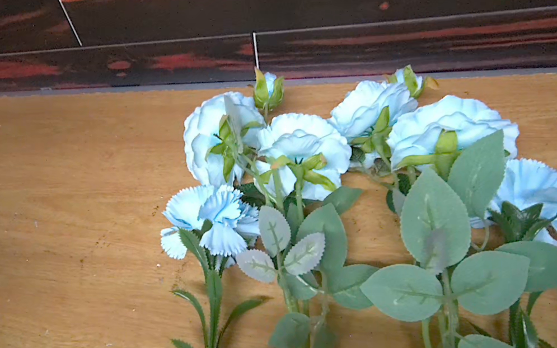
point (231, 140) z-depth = 311 mm
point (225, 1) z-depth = 430 mm
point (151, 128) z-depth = 414 mm
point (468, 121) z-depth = 276 mm
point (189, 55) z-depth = 471 mm
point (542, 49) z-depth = 434 mm
